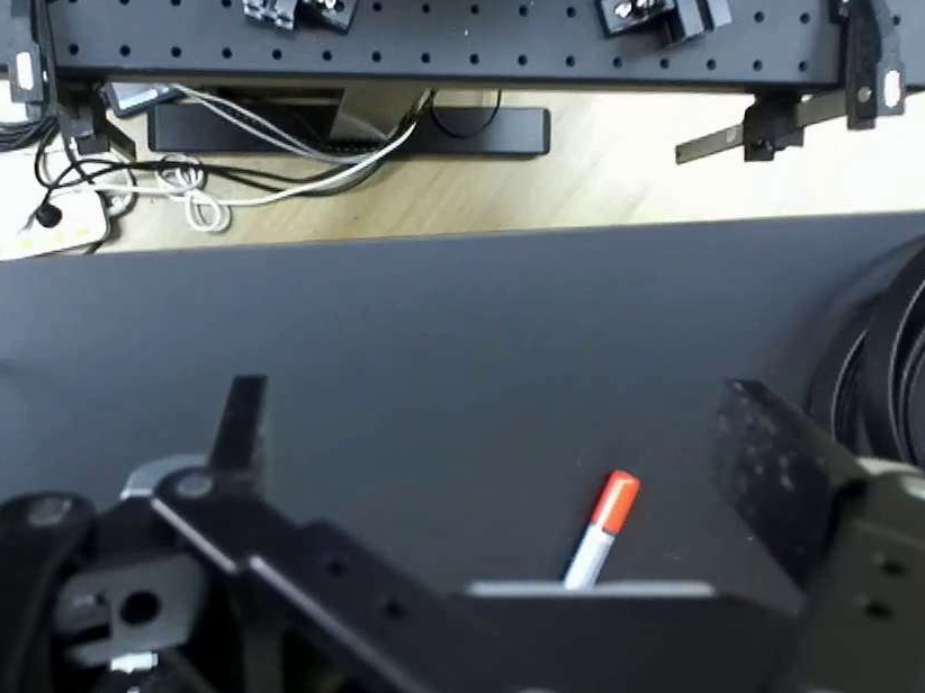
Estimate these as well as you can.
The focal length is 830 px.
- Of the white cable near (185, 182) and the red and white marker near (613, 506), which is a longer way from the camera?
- Comparing how far the white cable near (185, 182) and the red and white marker near (613, 506) are from the camera, the farther is the white cable.
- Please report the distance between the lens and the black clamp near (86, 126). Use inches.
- Looking through the camera, the black clamp near (86, 126) is about 21.5 inches away.
